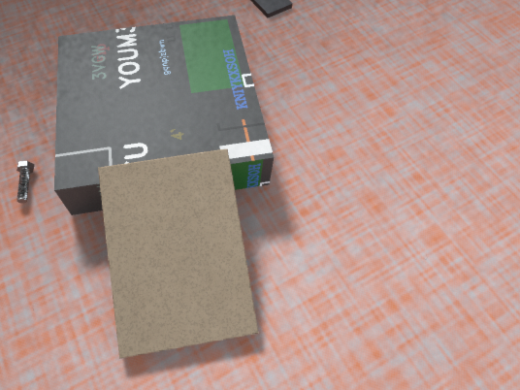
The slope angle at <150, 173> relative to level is 21°.
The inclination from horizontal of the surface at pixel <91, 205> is 90°.
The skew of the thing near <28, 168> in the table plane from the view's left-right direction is 80°.
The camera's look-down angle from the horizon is 62°.
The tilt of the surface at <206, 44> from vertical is 90°.
